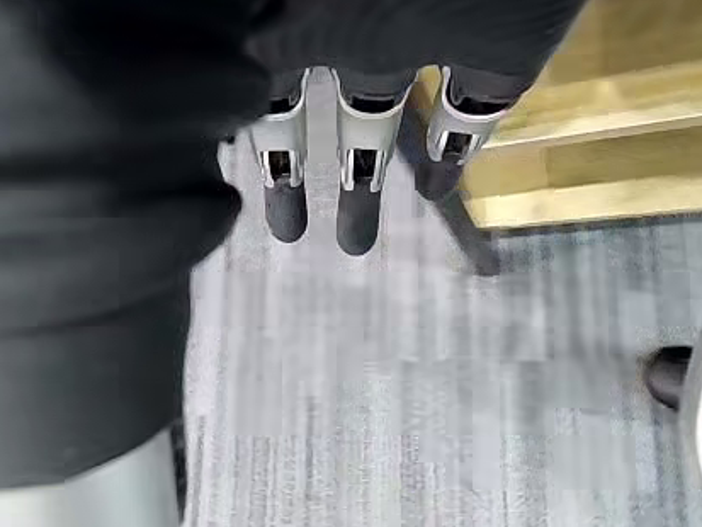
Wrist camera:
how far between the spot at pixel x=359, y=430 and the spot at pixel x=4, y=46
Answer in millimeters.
Around 629 mm, point to point.
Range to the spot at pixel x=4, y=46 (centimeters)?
About 3.6 cm from the camera.
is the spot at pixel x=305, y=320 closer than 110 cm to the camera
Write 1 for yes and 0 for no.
1
